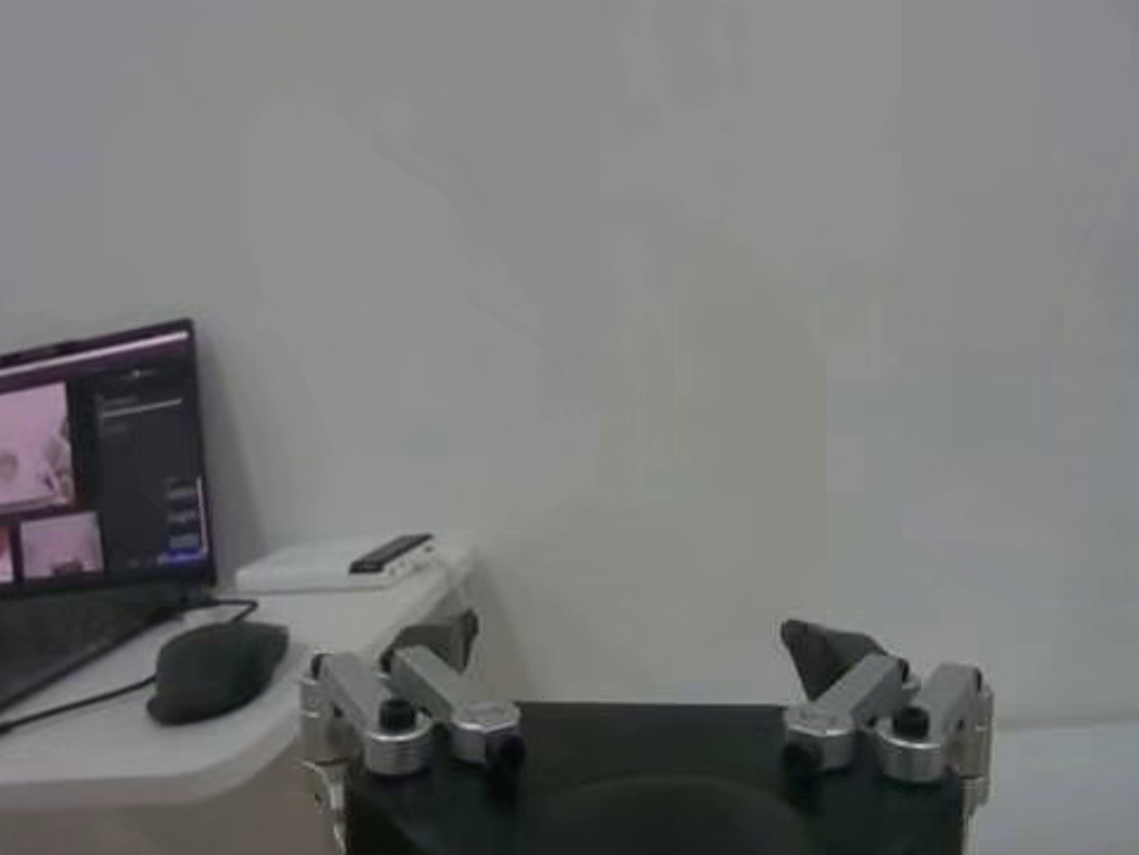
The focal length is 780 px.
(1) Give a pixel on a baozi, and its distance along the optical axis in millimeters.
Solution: No baozi in view.
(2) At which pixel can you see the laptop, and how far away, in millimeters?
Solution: <58, 463>, 752 mm
